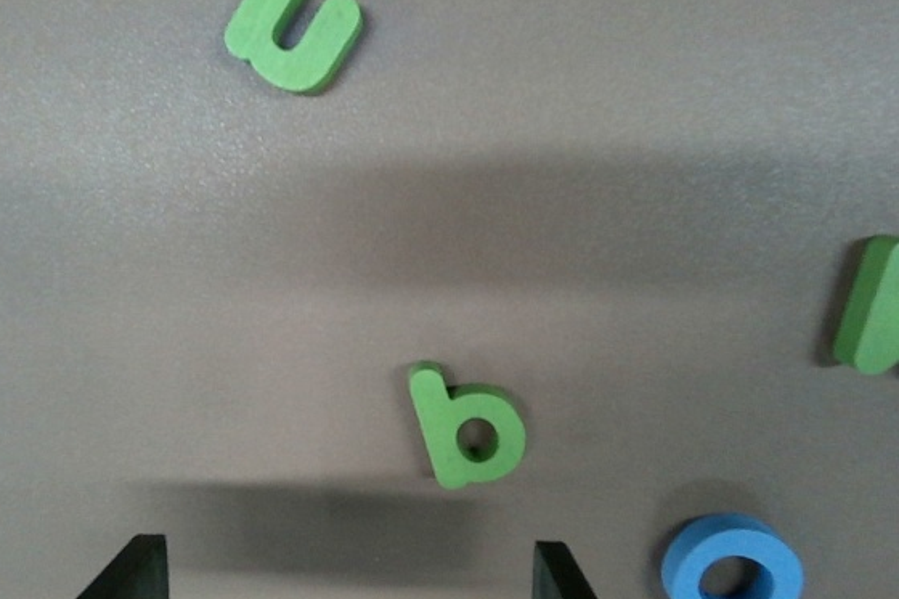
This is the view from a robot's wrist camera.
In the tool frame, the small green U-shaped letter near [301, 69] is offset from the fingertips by nine millimetres left, one hundred twenty-two millimetres up and nineteen millimetres back.
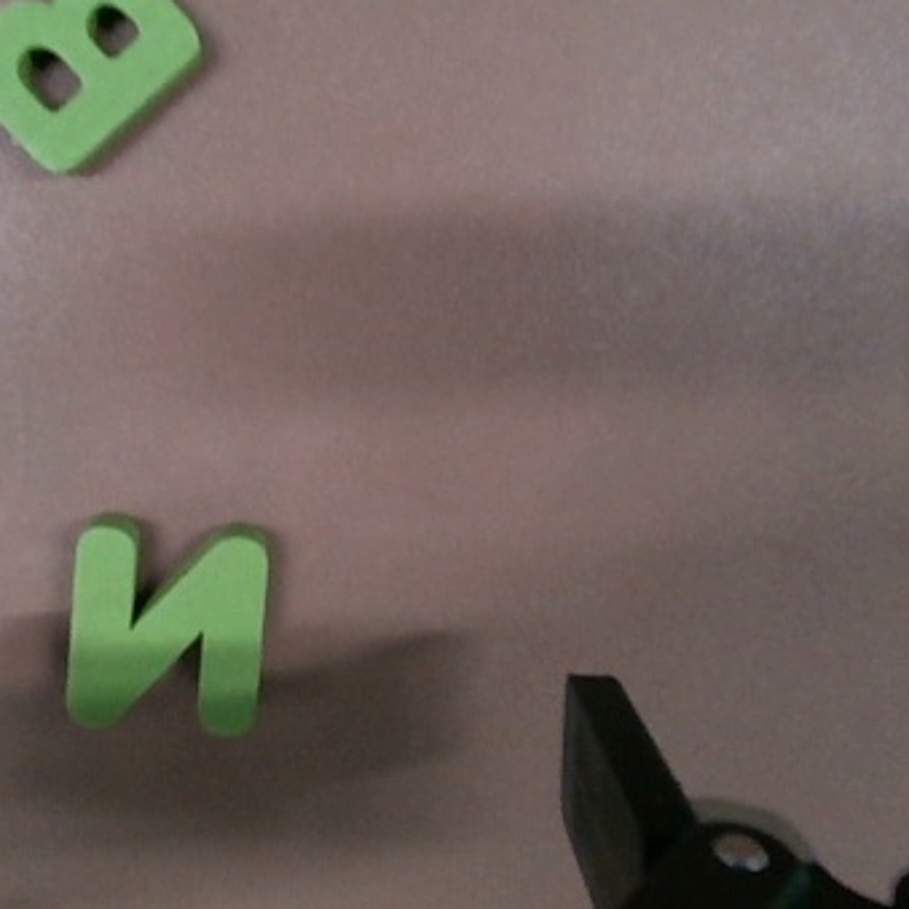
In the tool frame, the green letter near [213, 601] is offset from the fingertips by seven millimetres left, twenty millimetres up and one millimetre back.
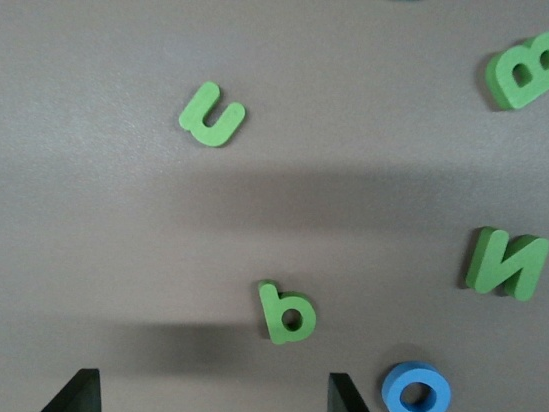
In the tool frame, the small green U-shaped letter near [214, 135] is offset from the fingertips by one millimetre left, one hundred ten millimetres up and twenty millimetres forward.
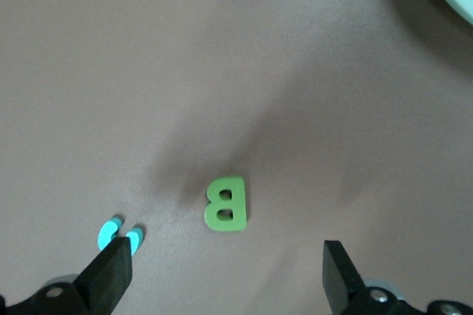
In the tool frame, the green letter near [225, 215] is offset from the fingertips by three millimetres left, nine millimetres up and thirty-five millimetres forward.
